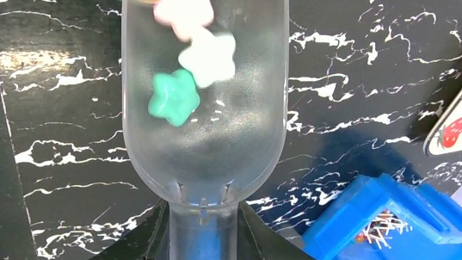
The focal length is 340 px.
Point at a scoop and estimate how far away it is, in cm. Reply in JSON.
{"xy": [205, 164], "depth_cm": 11.8}
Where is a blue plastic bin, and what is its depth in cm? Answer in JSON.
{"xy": [441, 235], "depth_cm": 36.8}
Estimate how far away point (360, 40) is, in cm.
27.8
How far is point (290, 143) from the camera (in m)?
0.335
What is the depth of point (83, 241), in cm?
31.8
